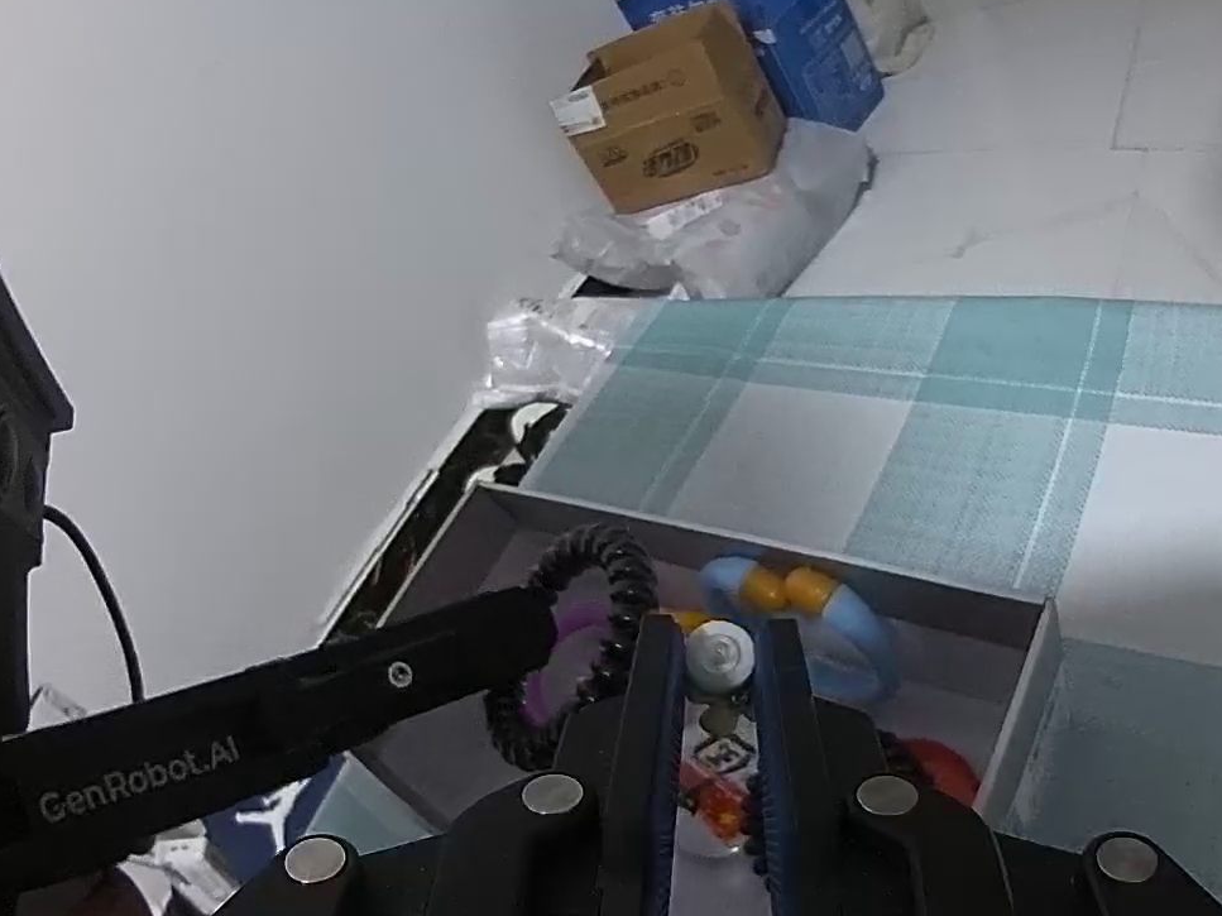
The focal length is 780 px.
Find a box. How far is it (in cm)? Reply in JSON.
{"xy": [1030, 700], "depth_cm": 12.9}
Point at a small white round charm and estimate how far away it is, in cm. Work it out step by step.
Location: (717, 658)
Edge pixels: (719, 619), (719, 696)
Size in pixels = 696 − 619 = 77 px
True size ≈ 1.2 cm
Depth = focal length × true size ÷ size in pixels = 780 × 1.2 ÷ 77 = 12.2 cm
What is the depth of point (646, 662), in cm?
10.5
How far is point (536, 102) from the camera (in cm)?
109.1
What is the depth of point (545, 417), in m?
1.03
